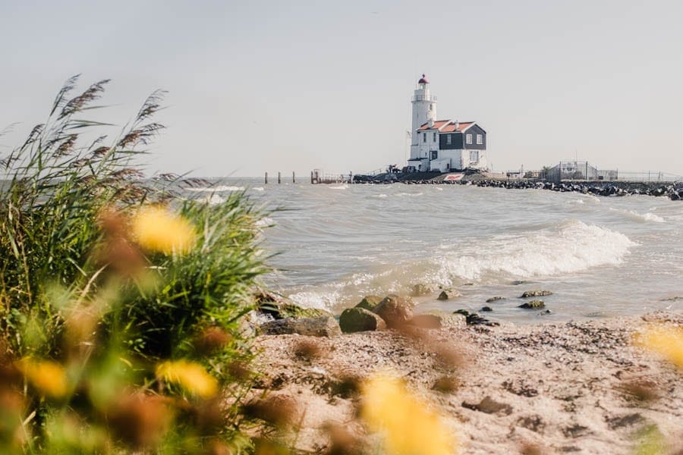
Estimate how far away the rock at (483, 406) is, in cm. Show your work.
Endpoints: (463, 401), (511, 412)
Real span ≈ 36.5 cm
Span in the image = sqrt((511 - 463)^2 + (412 - 401)^2) = 49 px
Focal length ≈ 630 px
Distance = focal length * real span / span in the image = 630 * 36.5 / 49 = 469.3 cm
